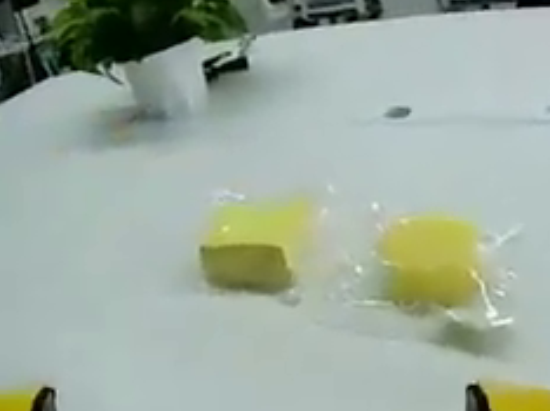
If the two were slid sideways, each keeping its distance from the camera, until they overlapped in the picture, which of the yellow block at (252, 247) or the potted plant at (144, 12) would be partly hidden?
The potted plant.
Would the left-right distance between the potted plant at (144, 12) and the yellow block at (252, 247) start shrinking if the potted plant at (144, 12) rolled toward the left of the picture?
No.
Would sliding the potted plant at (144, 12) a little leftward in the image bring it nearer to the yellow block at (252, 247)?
No.
